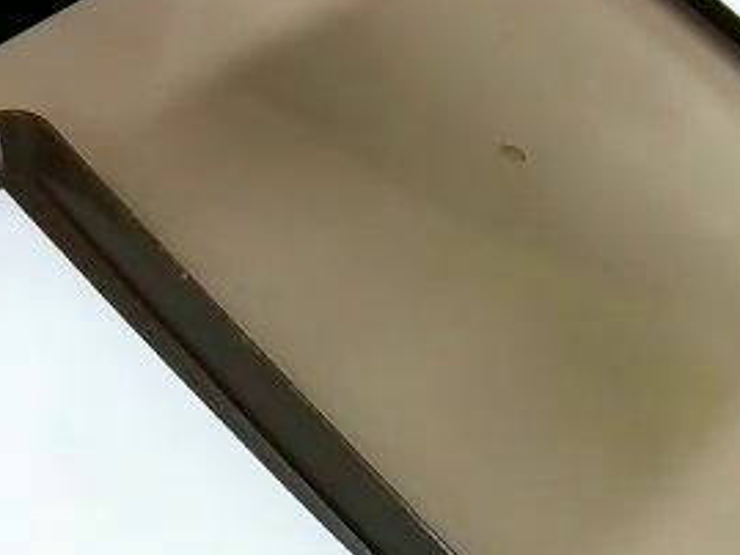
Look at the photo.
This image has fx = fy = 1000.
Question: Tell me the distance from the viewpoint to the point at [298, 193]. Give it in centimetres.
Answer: Looks like 52.8 centimetres.

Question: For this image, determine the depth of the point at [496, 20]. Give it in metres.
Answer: It's roughly 0.629 metres from the lens.

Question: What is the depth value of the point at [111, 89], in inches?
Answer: 21.2 inches.

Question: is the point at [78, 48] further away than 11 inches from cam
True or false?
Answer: true

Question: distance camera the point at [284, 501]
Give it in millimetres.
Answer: That's 436 millimetres.

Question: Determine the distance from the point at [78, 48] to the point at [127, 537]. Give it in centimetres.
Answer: Approximately 28.6 centimetres.

